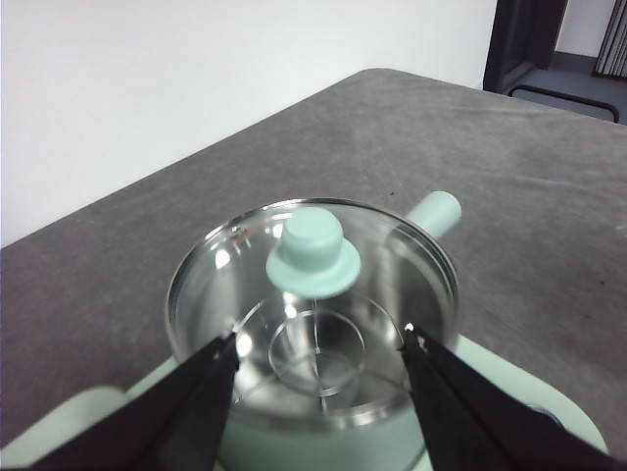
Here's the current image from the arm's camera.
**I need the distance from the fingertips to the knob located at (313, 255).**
about 95mm

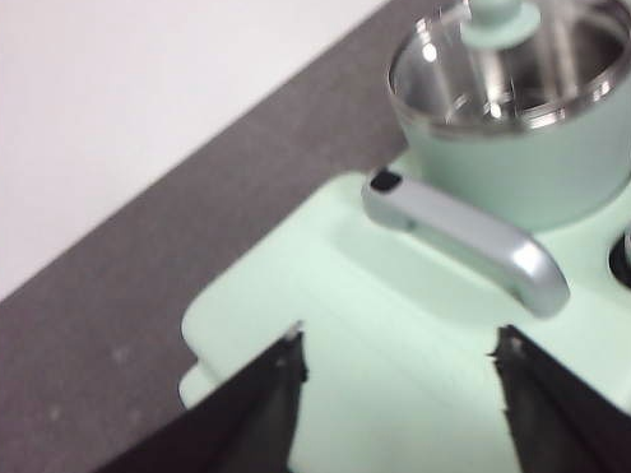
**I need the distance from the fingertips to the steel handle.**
about 174mm

